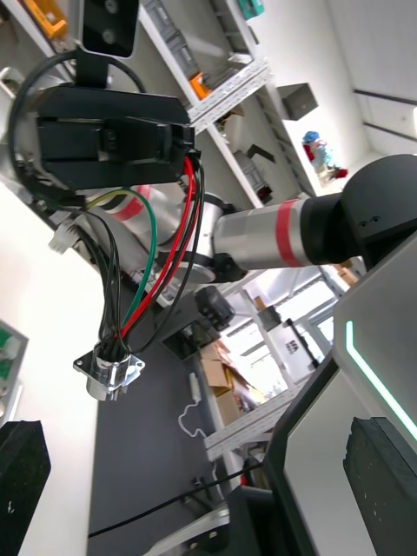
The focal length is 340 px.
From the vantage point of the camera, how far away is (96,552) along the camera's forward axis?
4.404 feet

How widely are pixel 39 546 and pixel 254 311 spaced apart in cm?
300.6

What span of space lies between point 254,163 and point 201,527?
109.88 inches

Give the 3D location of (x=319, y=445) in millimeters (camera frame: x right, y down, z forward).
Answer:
(88, 131, 263)

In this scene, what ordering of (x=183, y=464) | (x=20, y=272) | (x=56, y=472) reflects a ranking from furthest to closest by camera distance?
(x=183, y=464) → (x=20, y=272) → (x=56, y=472)

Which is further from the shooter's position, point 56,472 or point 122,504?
point 122,504

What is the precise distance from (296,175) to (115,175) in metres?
3.227

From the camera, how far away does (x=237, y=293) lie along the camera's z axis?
339.5 centimetres

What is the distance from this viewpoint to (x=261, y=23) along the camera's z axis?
2.489m

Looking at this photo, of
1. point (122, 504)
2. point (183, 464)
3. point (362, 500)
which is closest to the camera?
point (362, 500)

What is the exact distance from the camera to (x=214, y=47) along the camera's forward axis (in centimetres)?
257.2

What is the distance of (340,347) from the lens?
260mm

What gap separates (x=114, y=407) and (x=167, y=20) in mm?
2394

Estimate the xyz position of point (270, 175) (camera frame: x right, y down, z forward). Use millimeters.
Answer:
(597, -927, 3126)

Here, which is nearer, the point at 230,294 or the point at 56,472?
the point at 56,472

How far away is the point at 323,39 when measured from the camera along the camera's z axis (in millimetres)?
2639

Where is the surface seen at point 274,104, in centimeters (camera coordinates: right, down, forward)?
(52.0, -131.0, 257.4)

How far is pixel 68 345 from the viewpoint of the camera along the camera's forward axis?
0.692 metres

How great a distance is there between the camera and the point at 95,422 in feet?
2.073

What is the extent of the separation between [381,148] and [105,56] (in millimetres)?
3613

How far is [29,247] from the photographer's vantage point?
0.769 metres

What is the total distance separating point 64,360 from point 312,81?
2985 millimetres

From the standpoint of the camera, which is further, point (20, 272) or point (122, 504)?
point (122, 504)
